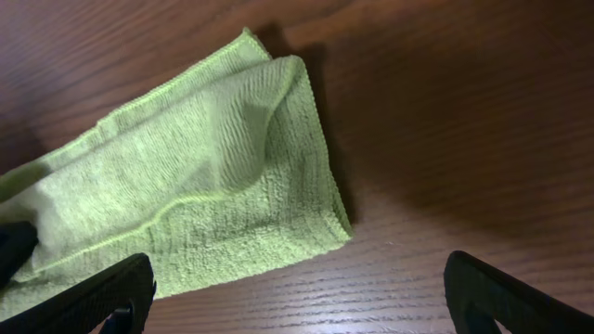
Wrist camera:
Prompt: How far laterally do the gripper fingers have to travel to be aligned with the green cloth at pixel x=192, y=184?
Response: 5.4cm left

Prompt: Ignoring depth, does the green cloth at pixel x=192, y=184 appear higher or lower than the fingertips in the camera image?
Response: higher

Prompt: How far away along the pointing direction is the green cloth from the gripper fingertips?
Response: 6.8cm

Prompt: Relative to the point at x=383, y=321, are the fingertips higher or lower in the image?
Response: higher

